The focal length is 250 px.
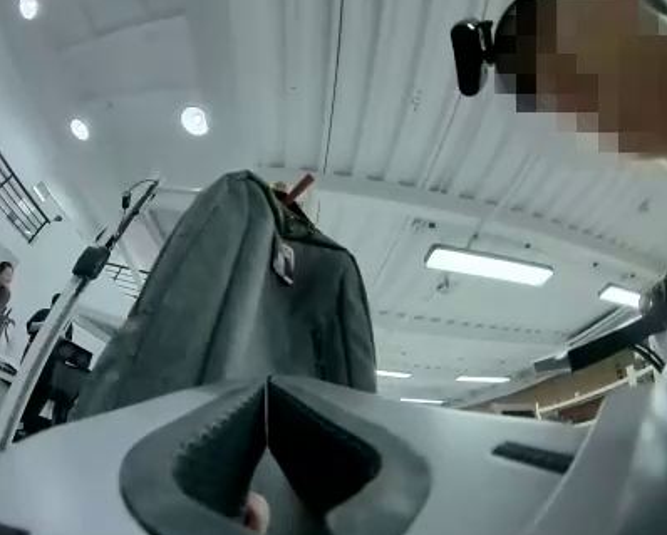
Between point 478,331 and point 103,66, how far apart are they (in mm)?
4067

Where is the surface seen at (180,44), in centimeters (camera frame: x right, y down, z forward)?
(-71.8, -118.0, 87.8)

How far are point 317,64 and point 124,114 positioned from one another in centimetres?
129.4

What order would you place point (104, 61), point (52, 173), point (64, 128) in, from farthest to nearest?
point (52, 173) > point (64, 128) > point (104, 61)

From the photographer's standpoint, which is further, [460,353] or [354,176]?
[460,353]

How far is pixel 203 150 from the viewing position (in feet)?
4.612

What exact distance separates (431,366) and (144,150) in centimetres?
414.4

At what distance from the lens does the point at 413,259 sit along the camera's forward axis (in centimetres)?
206.3

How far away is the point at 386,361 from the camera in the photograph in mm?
3488

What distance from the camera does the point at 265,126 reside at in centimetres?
130.9

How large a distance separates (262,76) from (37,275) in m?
3.683

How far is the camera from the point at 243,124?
1292 millimetres

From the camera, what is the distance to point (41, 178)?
1.447 m

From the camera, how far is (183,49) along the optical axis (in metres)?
0.902

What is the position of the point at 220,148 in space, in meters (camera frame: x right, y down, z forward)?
(-0.692, -0.773, 1.403)

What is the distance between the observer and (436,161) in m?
1.476

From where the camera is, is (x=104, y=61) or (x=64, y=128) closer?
(x=104, y=61)

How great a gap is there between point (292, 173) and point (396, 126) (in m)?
0.673

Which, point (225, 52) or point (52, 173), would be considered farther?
point (52, 173)

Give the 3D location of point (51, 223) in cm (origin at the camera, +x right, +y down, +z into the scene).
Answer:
(-384.3, -60.5, 209.9)

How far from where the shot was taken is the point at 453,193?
5.419 feet

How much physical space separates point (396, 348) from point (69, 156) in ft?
13.296

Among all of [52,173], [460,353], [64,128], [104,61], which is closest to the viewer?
[104,61]
